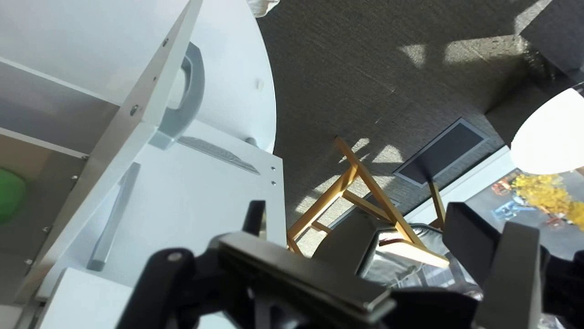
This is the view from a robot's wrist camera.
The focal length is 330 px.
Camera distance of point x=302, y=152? Roughly 1613 millimeters.
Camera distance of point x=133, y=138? Roughly 164 millimeters.
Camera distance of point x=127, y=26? Roughly 465 millimeters.
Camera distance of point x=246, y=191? Roughly 477 millimeters.
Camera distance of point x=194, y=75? Roughly 236 millimeters.
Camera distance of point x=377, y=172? Roughly 1738 millimeters.
